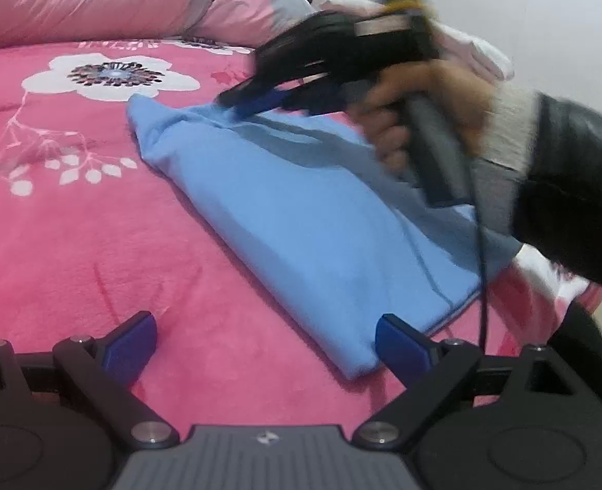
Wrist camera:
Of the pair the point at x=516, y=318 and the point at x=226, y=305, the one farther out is the point at x=516, y=318.
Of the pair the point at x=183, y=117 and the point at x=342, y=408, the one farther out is the point at x=183, y=117.
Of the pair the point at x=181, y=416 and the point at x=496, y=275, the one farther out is the point at x=496, y=275.
